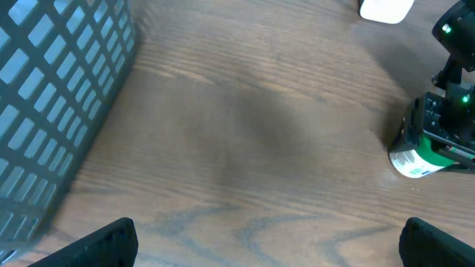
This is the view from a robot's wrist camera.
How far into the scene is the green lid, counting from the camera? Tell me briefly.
Estimated at 0.347 m.
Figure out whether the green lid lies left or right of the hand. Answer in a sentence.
The answer is right.
